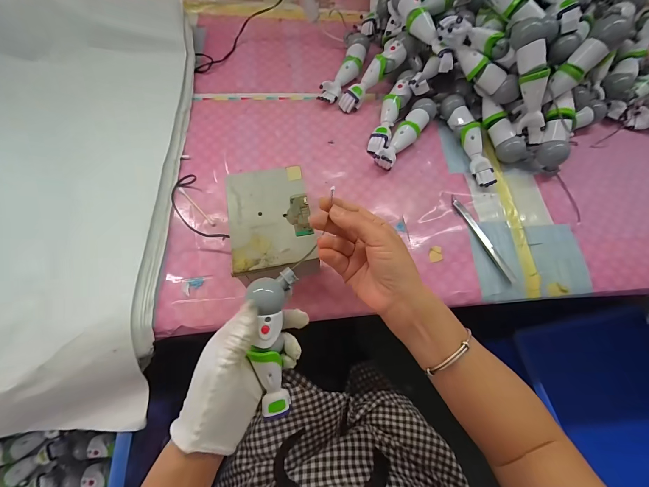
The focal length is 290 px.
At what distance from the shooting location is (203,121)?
44.5 cm

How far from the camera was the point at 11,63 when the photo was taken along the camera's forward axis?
18.59 inches

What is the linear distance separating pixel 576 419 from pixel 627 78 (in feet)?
3.662

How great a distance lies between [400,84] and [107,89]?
0.507m

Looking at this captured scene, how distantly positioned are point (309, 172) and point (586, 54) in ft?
1.238

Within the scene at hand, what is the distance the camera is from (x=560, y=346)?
106.8cm

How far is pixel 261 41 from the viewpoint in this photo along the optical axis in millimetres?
522

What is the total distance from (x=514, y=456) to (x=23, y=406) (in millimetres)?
515

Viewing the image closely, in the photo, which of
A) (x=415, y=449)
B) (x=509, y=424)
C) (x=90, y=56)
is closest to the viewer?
(x=509, y=424)

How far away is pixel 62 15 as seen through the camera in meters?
0.467

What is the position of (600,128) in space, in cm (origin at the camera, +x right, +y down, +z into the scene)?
(43.5, -18.1, 46.3)

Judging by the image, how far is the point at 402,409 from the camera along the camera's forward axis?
453 mm

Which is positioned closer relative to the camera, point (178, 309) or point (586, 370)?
point (178, 309)

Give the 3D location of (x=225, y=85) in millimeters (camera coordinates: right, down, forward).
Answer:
(-162, -257, 479)

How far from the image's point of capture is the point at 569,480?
10.10 inches

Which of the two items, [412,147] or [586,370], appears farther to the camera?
[586,370]

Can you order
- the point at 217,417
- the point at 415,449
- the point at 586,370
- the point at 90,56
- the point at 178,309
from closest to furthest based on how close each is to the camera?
the point at 217,417 < the point at 178,309 < the point at 415,449 < the point at 90,56 < the point at 586,370

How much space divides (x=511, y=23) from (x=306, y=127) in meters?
0.302

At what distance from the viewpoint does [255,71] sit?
0.491m

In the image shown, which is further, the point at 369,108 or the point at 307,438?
the point at 369,108

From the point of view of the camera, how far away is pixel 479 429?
292mm

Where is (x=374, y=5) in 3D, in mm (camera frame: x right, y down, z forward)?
(90, -427, 528)

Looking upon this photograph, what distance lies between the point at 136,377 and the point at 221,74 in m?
0.462
